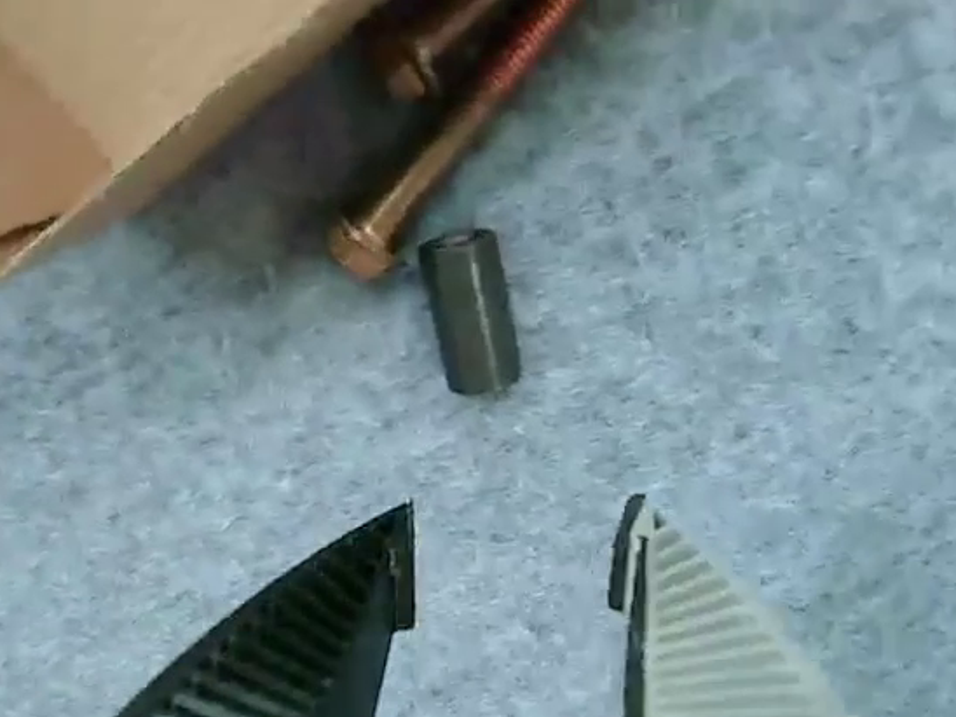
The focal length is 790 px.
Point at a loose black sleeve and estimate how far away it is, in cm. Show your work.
Position in the image: (471, 311)
Edge pixels: (454, 232), (487, 393)
Size in pixels = √((487 - 454)² + (393 - 232)²) = 164 px
True size ≈ 3.5 cm
Depth = focal length · true size / size in pixels = 790 · 3.5 / 164 = 16.9 cm
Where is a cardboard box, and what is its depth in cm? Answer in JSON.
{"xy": [54, 95], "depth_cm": 15.8}
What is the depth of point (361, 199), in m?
0.161
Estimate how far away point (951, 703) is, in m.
0.220
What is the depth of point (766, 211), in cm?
16.5
